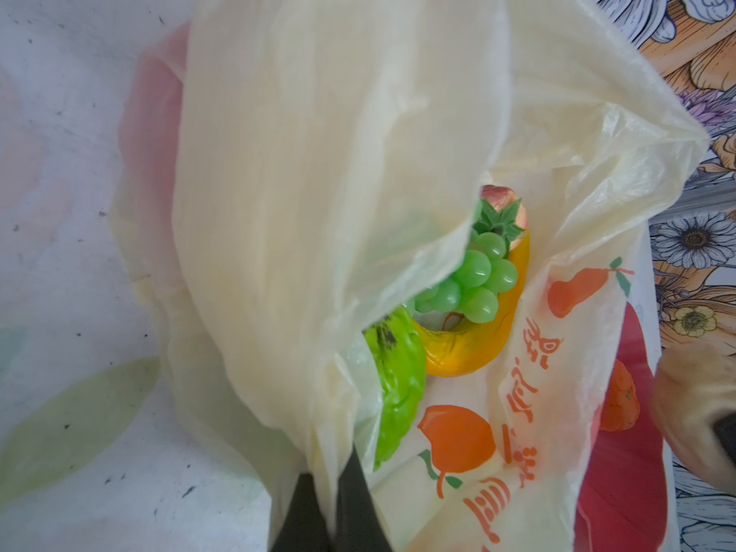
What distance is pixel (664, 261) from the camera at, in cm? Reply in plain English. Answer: The distance between the lens and pixel (664, 261) is 77.5 cm.
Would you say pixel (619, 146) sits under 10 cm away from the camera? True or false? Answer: false
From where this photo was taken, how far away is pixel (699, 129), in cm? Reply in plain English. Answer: The camera sees pixel (699, 129) at a depth of 20.1 cm.
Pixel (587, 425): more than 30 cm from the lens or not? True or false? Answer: false
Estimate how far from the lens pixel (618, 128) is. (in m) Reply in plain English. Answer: The distance from the camera to pixel (618, 128) is 0.208 m.
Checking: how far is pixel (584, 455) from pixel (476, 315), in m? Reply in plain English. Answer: Measured point to point, pixel (584, 455) and pixel (476, 315) are 0.078 m apart.
